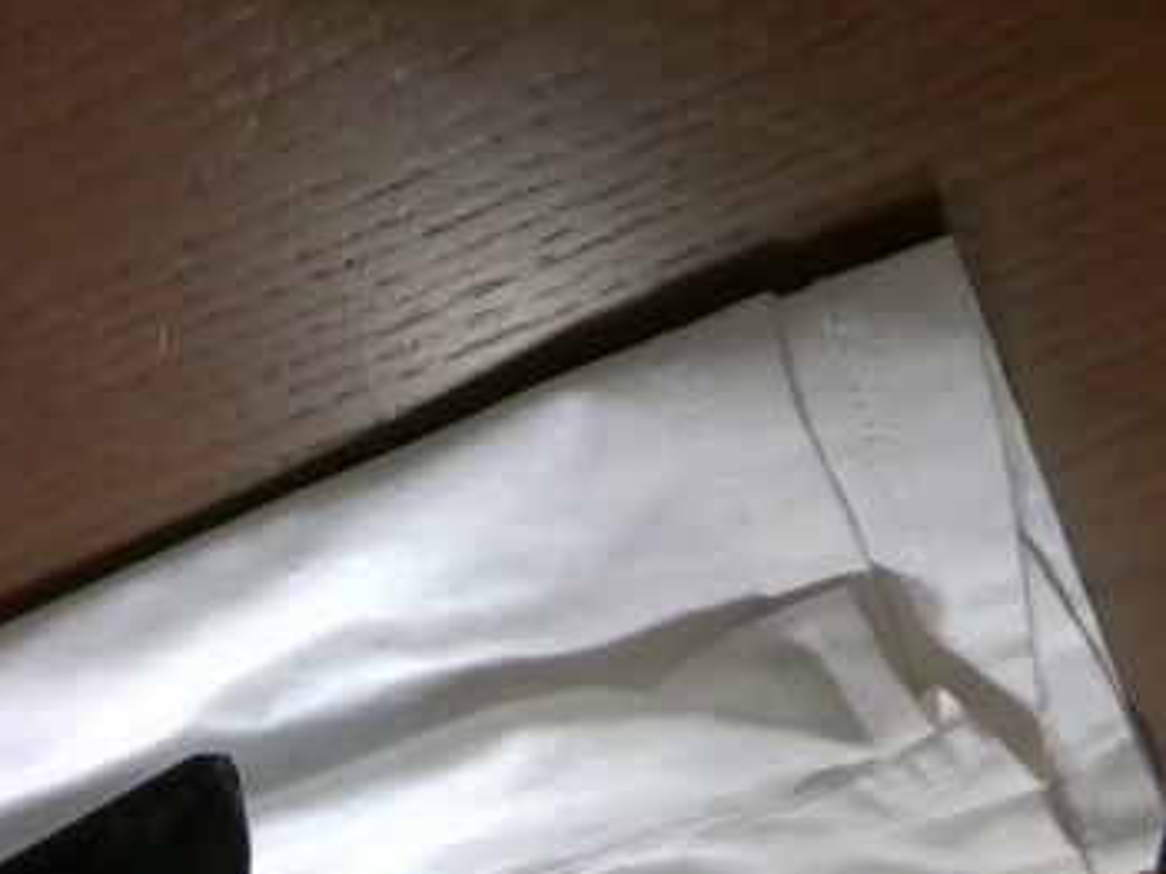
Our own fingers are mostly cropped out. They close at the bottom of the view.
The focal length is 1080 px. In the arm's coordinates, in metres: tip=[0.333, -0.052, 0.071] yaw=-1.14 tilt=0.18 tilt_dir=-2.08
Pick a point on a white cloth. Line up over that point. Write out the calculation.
White cloth: pixel (642, 676)
Where the gripper would land: (651, 402)
Gap right in the image ≈ -0.003 m
Gap up in the image ≈ -0.058 m
Image right, in the arm's axes = (cos(yaw), sin(yaw)) = (cos(-1.14), sin(-1.14)) = (0.418, -0.909)
Image up, in the arm's axes = (-sin(yaw), cos(yaw)) = (0.909, 0.418)
Move = gap right × image right + gap up × image up = -0.003 × (0.418, -0.909) + (-0.058) × (0.909, 0.418) = (-0.054, -0.022) m
New position = tip + move = (0.333, -0.052) + (-0.054, -0.022) = (0.279, -0.074) m
Length of the move = √((-0.054)² + (-0.022)²) = 0.058 m
Lined up before the move (within 0.02 m)? 0.058 ≥ 0.02, so no
